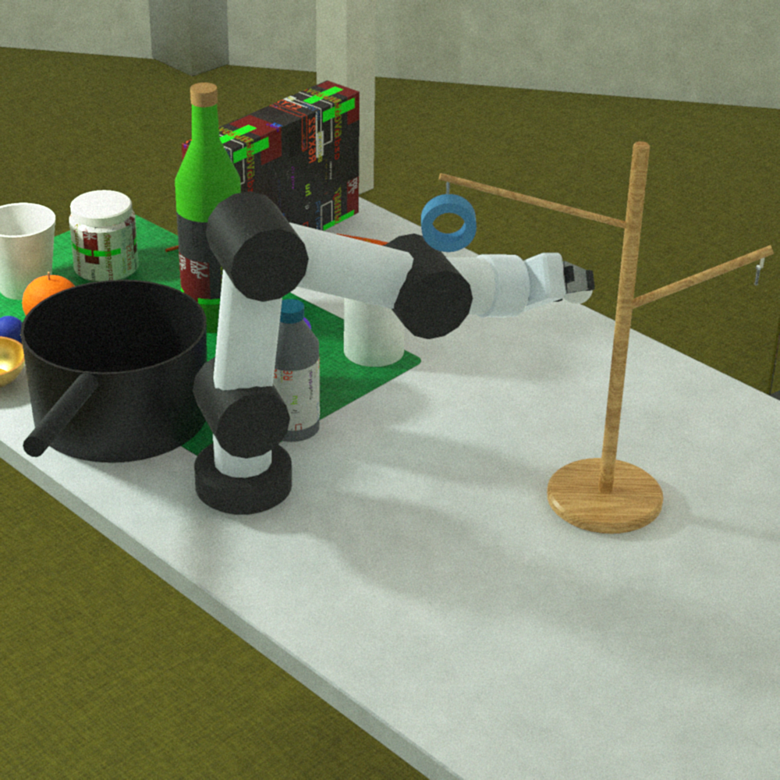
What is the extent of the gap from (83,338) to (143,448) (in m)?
0.194

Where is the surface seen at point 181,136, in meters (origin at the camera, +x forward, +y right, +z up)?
(4.677, -0.565, 0.685)

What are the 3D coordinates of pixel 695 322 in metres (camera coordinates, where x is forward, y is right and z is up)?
(3.893, 0.688, 0.152)

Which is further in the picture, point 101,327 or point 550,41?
point 550,41

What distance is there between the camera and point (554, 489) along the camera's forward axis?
1807 mm

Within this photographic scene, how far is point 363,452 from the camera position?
1883 mm

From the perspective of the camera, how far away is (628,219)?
1631 mm

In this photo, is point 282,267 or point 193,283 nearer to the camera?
point 282,267

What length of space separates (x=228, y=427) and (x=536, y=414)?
1.305 feet

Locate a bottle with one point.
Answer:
[298, 371]

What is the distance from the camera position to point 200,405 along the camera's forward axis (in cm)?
176.8

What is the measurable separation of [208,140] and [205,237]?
0.116 metres

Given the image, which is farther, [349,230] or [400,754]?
[349,230]

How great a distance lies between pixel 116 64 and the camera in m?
5.094

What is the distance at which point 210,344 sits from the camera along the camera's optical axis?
2064mm

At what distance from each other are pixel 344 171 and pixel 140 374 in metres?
0.602

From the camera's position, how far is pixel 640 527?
1771 mm

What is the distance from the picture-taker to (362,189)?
14.434 ft
